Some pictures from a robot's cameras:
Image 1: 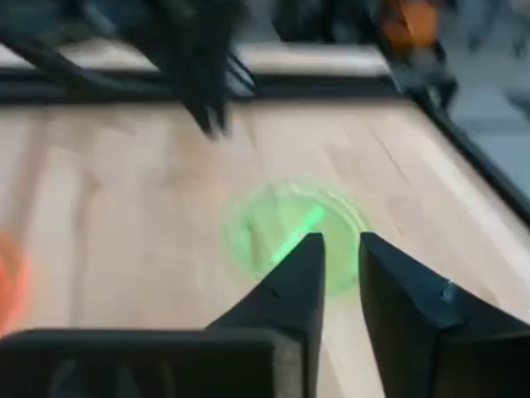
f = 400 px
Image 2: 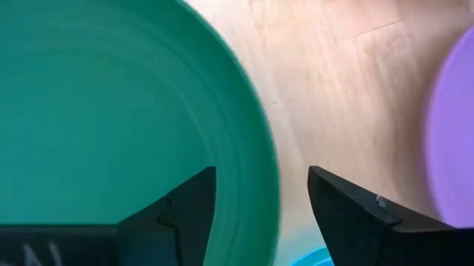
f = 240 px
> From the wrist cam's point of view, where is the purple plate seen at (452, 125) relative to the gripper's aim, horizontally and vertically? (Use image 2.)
12.5 cm to the right, then 0.7 cm up.
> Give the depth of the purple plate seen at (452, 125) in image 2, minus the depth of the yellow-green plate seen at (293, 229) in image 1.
-26.0 cm.
